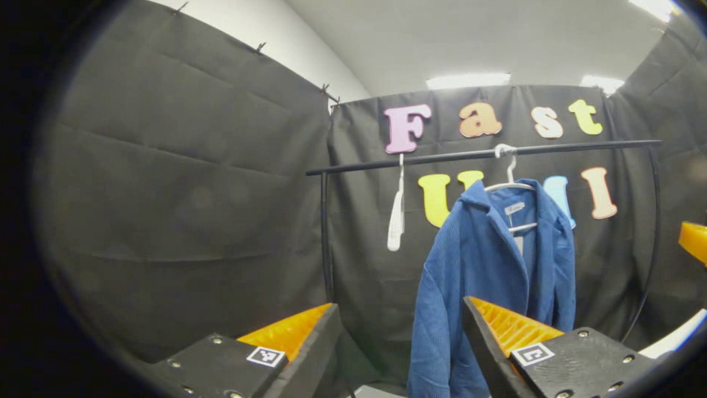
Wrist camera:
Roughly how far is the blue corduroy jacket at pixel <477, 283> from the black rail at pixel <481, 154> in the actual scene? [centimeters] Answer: 31.2 centimeters.
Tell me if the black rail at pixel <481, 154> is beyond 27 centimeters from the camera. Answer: Yes.
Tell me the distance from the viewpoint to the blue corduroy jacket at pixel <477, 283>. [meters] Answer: 0.344 meters.
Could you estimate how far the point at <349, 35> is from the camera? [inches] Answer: 81.8 inches.
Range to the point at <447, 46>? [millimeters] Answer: 1982 millimeters.
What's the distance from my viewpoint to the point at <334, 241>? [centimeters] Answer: 135.1 centimeters.
